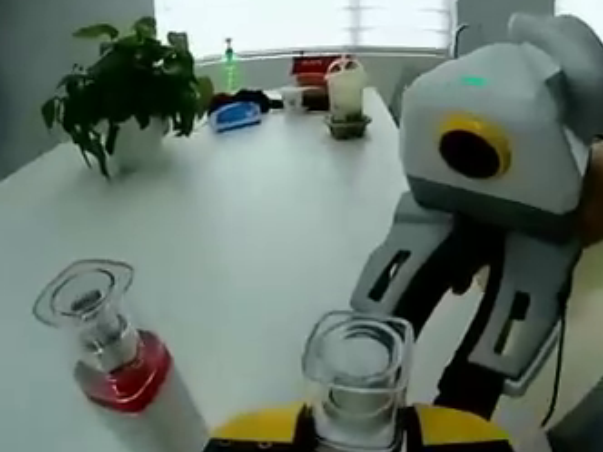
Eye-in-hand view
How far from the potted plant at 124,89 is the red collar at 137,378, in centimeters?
69.1cm

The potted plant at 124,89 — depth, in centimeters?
67.0cm

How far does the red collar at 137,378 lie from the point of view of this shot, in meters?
0.133m

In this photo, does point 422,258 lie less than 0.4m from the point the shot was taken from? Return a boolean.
True

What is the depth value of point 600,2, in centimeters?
164.9cm

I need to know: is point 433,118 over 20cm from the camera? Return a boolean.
False

